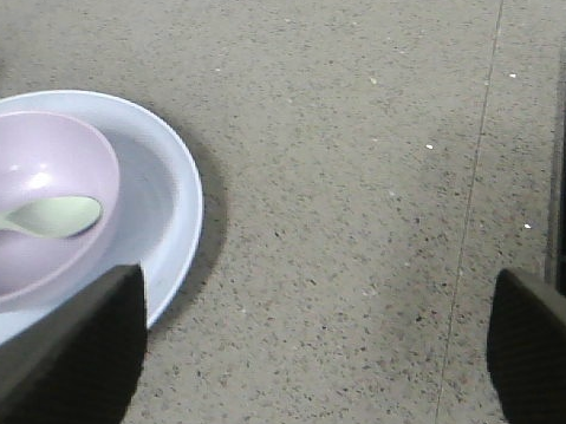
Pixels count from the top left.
1. Checking: how far is the bowl @ (12,158) from my camera right now? Use a full sentence.
The distance between the lens and the bowl @ (12,158) is 40.5 centimeters.
2. In gripper-forward terms, how far away is the spoon from the tips? Use a full sentence.
For the fingertips to be even with the spoon, the arm must advance 24.5 centimeters.
3. How far to the left or right of where the gripper is pointing is the spoon? Use a full sentence.
To line the gripper up with the spoon, it needs to move 17.2 centimeters to the left.
